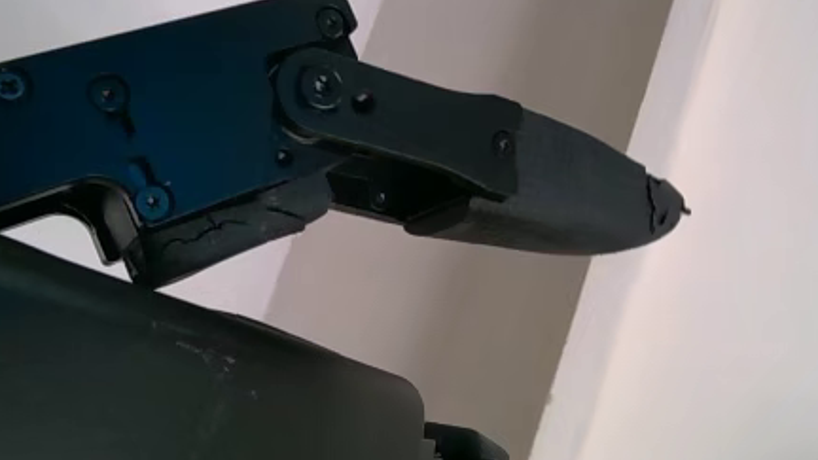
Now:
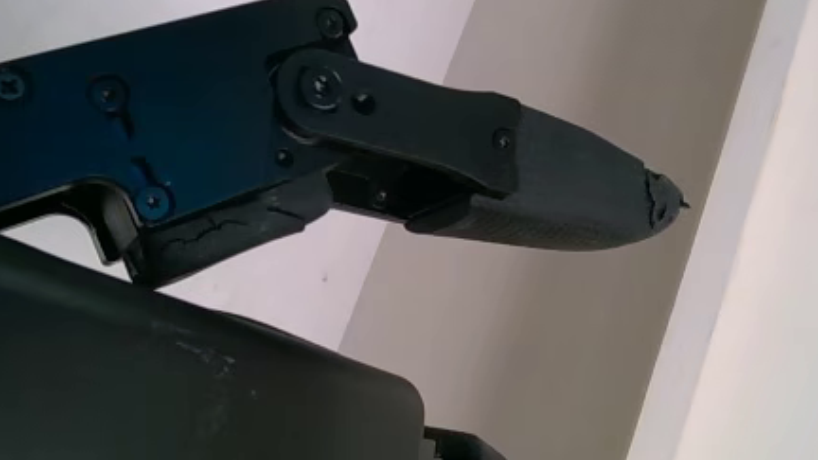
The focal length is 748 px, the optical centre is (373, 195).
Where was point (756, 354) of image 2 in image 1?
[676, 256]
